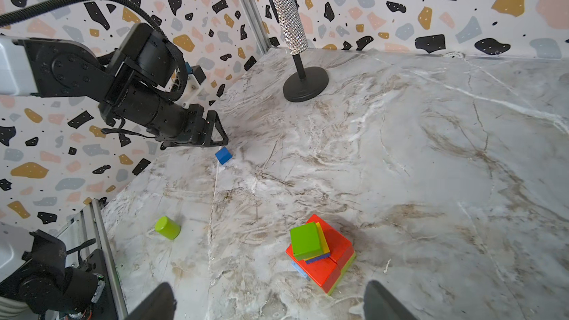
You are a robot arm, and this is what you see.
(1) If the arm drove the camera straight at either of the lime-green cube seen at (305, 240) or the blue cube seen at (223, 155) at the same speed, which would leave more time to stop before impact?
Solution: The blue cube.
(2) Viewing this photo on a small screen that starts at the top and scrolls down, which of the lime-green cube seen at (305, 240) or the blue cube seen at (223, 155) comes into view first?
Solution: The blue cube.
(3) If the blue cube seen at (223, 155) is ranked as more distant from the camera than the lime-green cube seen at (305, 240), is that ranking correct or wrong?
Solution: Correct.
